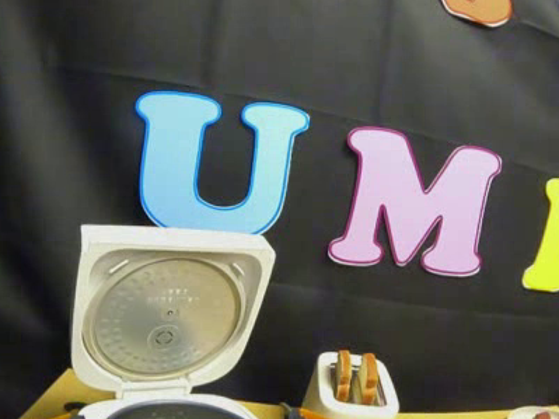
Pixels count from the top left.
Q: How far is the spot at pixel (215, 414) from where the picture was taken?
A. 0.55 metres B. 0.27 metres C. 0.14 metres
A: A
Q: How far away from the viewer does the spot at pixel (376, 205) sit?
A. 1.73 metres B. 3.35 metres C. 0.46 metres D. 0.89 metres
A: D
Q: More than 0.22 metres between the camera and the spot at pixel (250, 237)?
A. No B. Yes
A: B
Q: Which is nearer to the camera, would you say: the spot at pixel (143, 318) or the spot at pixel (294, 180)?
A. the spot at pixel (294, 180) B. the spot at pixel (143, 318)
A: B
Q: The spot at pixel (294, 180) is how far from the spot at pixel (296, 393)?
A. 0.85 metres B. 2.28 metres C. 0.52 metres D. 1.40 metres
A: C
